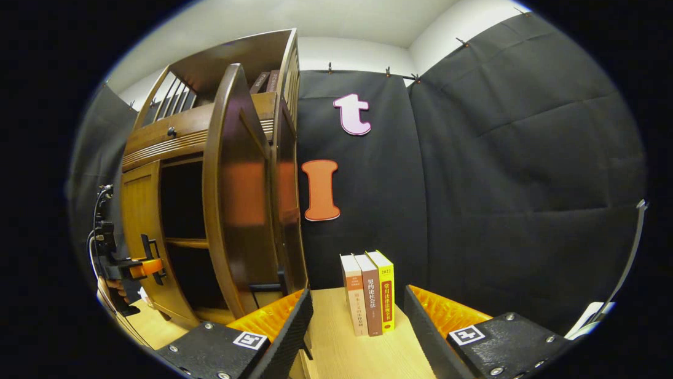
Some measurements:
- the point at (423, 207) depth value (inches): 39.4
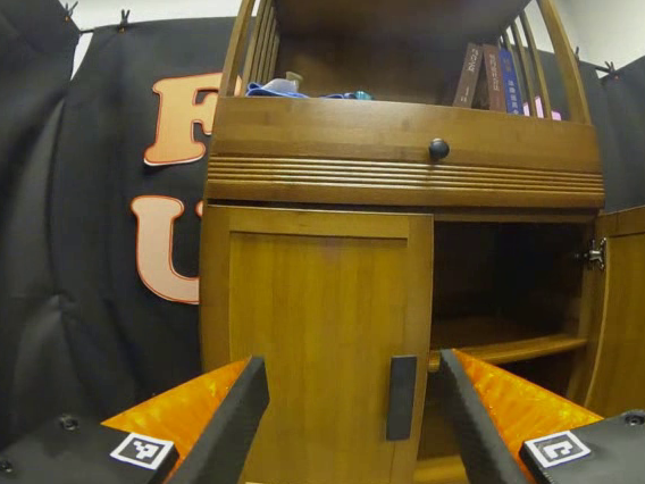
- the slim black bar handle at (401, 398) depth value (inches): 15.9
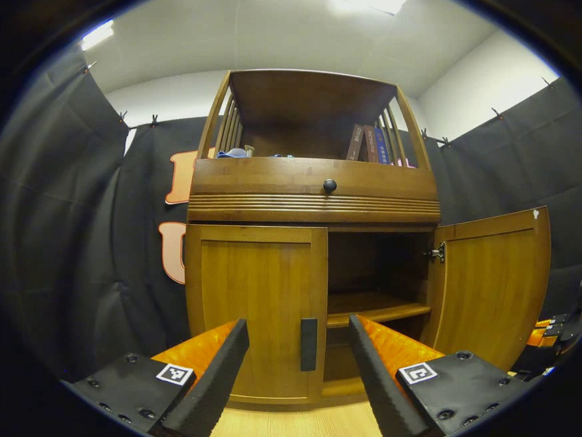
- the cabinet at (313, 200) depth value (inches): 15.4
